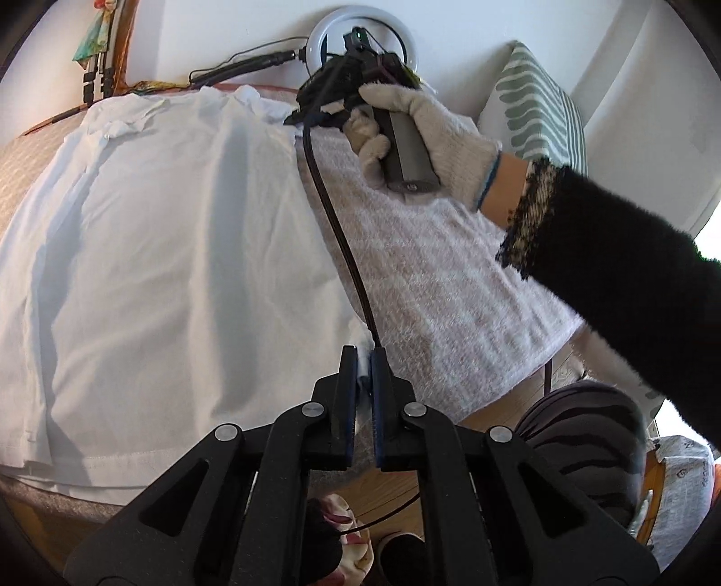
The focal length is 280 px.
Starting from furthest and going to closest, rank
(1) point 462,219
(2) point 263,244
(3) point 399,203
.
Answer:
(1) point 462,219
(3) point 399,203
(2) point 263,244

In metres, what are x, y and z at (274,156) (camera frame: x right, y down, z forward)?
(-0.097, -0.144, 0.270)

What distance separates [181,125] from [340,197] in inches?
9.32

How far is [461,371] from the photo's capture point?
19.4 cm

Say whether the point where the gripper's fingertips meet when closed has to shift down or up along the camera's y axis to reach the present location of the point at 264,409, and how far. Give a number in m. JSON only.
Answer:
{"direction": "down", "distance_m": 0.028}

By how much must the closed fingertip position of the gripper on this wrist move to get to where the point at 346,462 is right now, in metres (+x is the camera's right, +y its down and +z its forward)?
(-0.004, 0.013, -0.064)

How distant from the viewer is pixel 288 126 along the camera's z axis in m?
0.311

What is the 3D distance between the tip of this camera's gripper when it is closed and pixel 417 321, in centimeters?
8.6

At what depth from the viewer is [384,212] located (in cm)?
27.4

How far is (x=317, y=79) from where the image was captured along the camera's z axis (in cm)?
22.7

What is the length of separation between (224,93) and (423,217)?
407 mm

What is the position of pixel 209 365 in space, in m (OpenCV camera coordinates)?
(-0.082, 0.041, 0.130)

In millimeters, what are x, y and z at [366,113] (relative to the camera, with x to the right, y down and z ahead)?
(3, -162, 224)

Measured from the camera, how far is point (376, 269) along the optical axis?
0.726ft

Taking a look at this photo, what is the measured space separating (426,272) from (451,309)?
39 millimetres

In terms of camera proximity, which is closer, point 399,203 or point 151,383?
point 151,383

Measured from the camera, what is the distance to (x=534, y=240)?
0.160 m

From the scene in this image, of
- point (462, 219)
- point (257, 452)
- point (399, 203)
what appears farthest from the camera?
point (462, 219)

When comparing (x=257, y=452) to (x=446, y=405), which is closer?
(x=257, y=452)

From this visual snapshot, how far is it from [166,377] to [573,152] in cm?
120.3

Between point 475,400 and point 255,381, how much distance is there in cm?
15.1

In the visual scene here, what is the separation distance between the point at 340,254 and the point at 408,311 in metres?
0.068

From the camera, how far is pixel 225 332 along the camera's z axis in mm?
146

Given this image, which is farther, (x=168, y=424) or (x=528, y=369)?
(x=528, y=369)

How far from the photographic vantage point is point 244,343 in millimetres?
147

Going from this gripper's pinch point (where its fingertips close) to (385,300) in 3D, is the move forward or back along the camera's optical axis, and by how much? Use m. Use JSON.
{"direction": "forward", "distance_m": 0.075}

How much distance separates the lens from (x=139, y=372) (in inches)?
4.29
